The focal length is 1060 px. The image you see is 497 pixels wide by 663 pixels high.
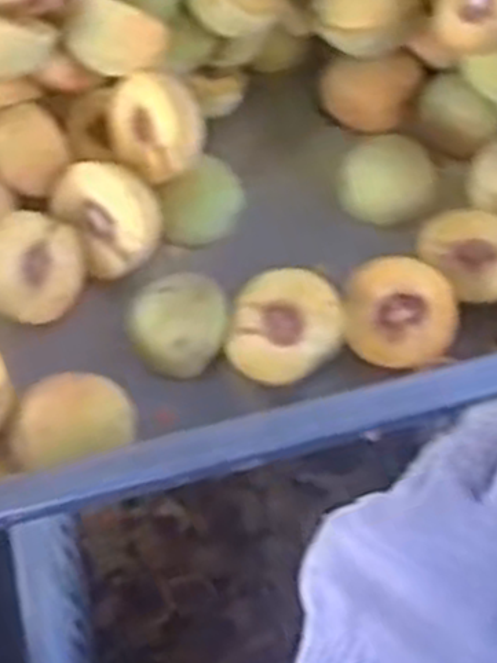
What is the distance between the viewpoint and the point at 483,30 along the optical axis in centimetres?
63.0

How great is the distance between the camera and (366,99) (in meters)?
0.714

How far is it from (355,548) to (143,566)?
0.640 meters

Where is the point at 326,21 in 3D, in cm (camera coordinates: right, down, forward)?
(5.0, -19.8, 66.1)

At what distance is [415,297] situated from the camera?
23.96 inches

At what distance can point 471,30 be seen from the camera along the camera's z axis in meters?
0.634

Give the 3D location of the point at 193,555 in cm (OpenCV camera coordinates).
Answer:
(-4.8, 19.5, 97.3)

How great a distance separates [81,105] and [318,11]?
6.44 inches

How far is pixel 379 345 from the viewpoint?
60.2 centimetres

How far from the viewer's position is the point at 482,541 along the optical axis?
32.1 centimetres

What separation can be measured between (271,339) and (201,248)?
0.348 feet

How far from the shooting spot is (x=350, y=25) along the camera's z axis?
650mm

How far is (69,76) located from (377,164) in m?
0.207

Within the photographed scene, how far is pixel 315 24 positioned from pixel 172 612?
21.33 inches

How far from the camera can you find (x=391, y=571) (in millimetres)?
333

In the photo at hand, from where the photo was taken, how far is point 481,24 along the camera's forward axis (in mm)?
629

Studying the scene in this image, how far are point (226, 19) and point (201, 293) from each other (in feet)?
0.562

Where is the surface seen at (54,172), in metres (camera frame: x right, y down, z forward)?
(-0.119, -0.097, 0.645)
